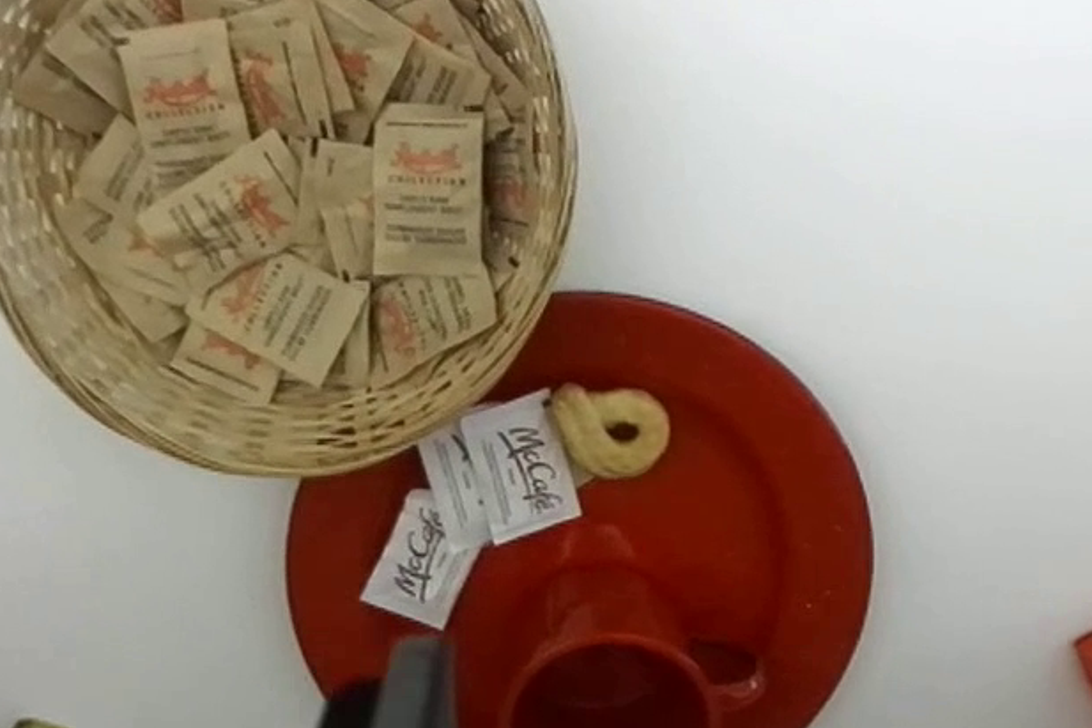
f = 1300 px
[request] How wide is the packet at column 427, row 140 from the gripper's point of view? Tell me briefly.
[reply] It's about 1.6 inches across.
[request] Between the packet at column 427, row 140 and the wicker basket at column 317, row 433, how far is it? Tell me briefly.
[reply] Best guess: 4.7 inches.
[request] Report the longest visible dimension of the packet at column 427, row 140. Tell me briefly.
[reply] I make the packet at column 427, row 140 about 2.4 inches.
